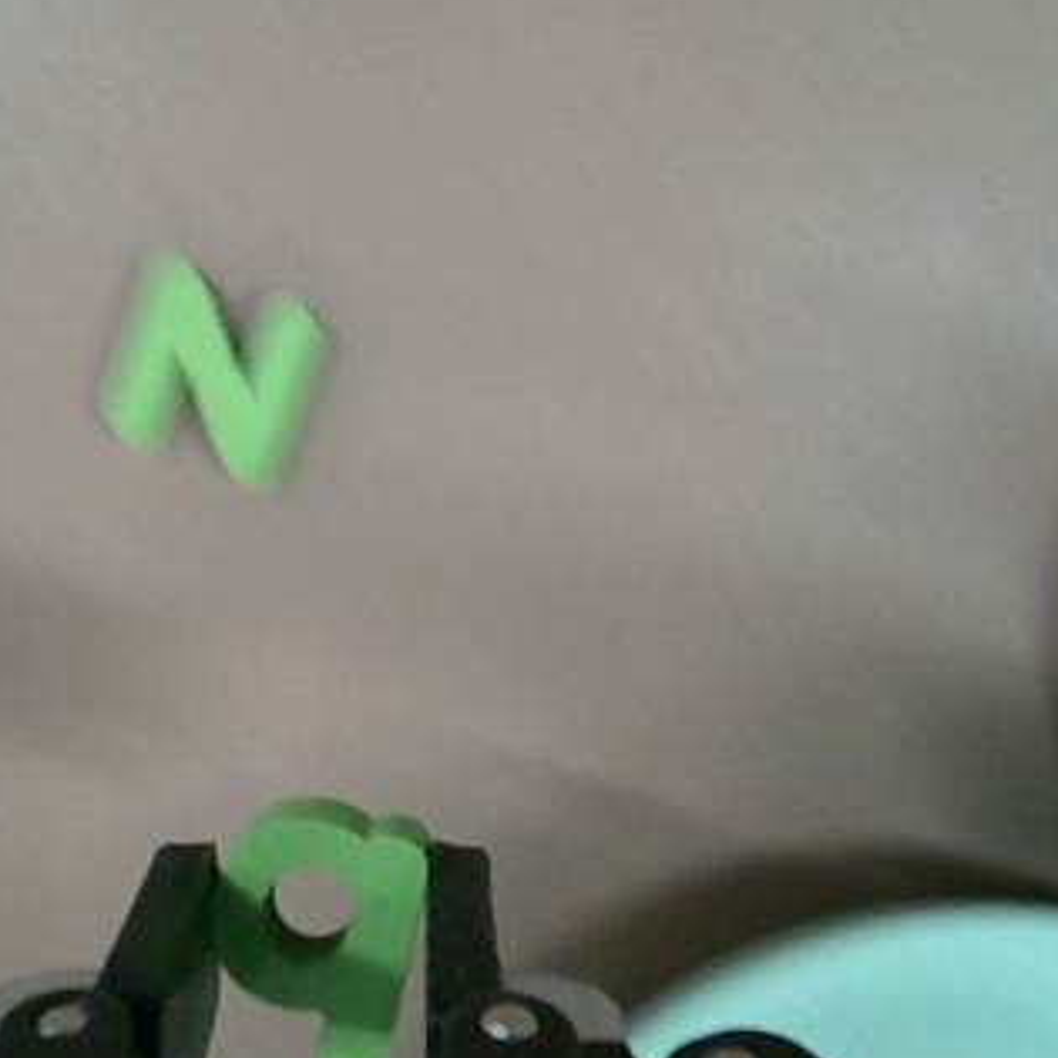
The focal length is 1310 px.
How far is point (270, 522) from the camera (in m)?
0.235
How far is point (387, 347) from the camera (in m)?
0.232
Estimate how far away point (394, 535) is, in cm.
23.7
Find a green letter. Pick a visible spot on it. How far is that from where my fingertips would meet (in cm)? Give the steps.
Where the fingertips would meet: at (318, 963), depth: about 16.4 cm
Green letter: at (176, 347), depth: about 22.2 cm
Ahead = object depth - fingertip depth = 22.2 - 16.4 = 5.8 cm
Right of the fingertips: about -2.8 cm
Down from the fingertips: about -8.3 cm
Total distance = sqrt(ahead^2 + right^2 + down^2) = sqrt(5.8^2 + (-2.8)^2 + (-8.3)^2) = 10.5 cm
